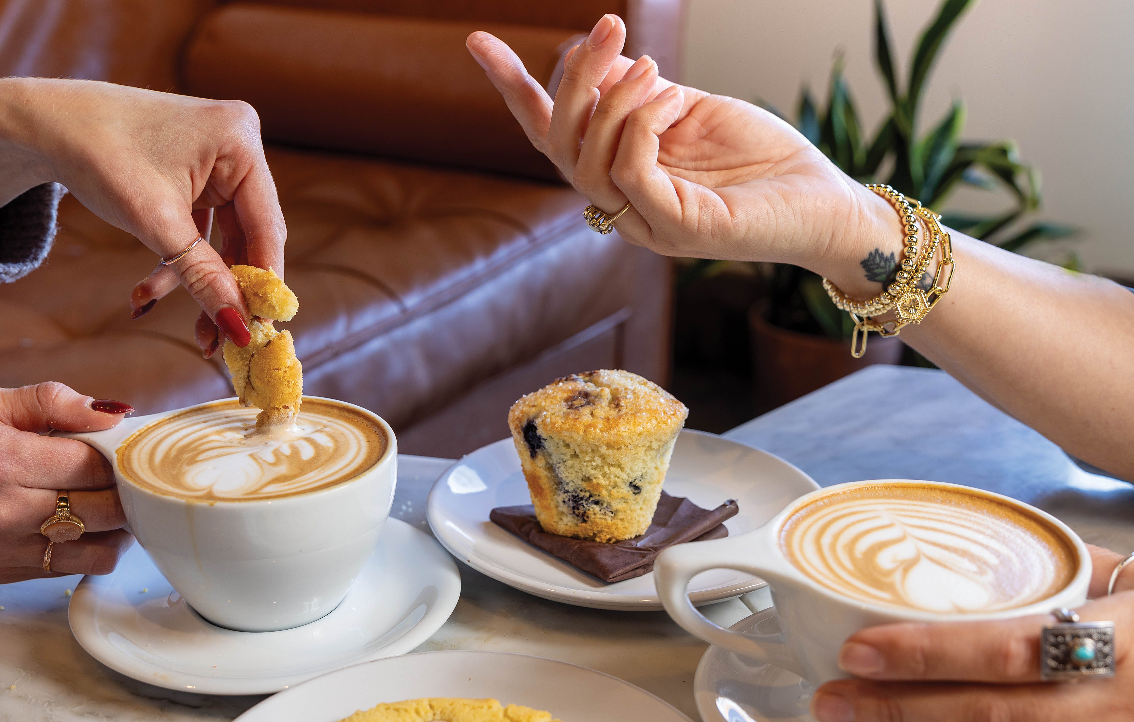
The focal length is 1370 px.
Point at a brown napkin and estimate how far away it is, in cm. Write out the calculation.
Pixel: (625, 551)
Endpoints: (496, 523), (727, 530)
Size in the image = √((727 − 496)² + (530 − 523)²) = 231 px
Actual size ≈ 10.0 cm
Depth = focal length × actual size / size in the image = 1370 × 10.0 / 231 = 59.3 cm
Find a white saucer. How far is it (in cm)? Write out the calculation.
Pixel: (265, 659)
Endpoints: (78, 641), (456, 601)
Size in the image = √((456 − 78)² + (641 − 601)²) = 380 px
Actual size ≈ 14.6 cm
Depth = focal length × actual size / size in the image = 1370 × 14.6 / 380 = 52.6 cm
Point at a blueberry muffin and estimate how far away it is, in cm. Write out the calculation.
Pixel: (596, 452)
Endpoints: (569, 536), (621, 372)
Size in the image = √((621 − 569)² + (536 − 372)²) = 172 px
Actual size ≈ 7.7 cm
Depth = focal length × actual size / size in the image = 1370 × 7.7 / 172 = 61.3 cm
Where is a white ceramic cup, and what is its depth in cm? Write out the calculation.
Pixel: (817, 602)
Endpoints: (663, 602), (1089, 581)
Size in the image = √((1089 − 663)² + (602 − 581)²) = 427 px
Actual size ≈ 13.8 cm
Depth = focal length × actual size / size in the image = 1370 × 13.8 / 427 = 44.3 cm
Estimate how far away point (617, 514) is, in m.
0.614
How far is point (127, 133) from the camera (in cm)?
58.7
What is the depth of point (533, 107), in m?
0.643
